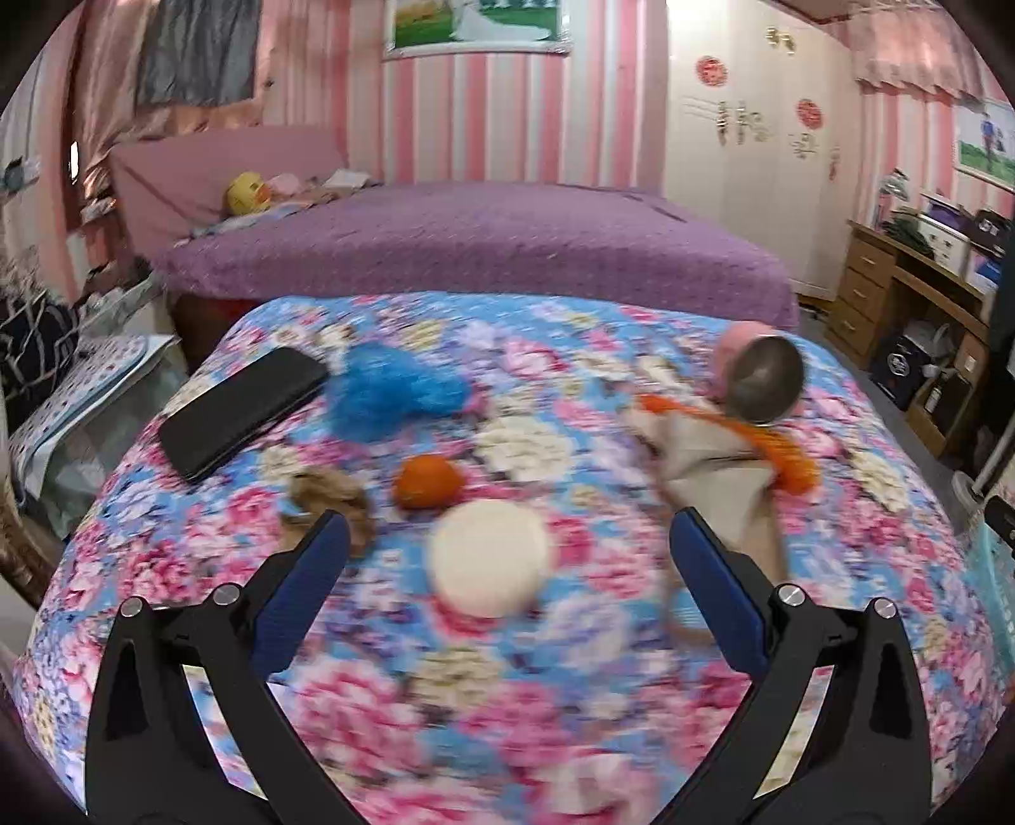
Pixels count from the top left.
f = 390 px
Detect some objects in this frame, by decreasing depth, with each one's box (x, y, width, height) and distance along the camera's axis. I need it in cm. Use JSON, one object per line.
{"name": "yellow plush toy", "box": [226, 171, 45, 45], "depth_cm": 128.7}
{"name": "purple bed", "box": [153, 183, 644, 146], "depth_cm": 86.0}
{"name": "pink metal cup", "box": [711, 321, 66, 79], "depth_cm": 25.9}
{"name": "blue plastic bag", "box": [327, 343, 142, 99], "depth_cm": 22.6}
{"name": "black rectangular case", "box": [158, 348, 171, 135], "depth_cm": 21.8}
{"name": "orange fruit", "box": [393, 454, 71, 56], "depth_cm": 20.4}
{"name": "beige cloth", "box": [625, 408, 163, 176], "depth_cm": 20.3}
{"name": "white round lid", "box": [427, 499, 129, 120], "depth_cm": 16.7}

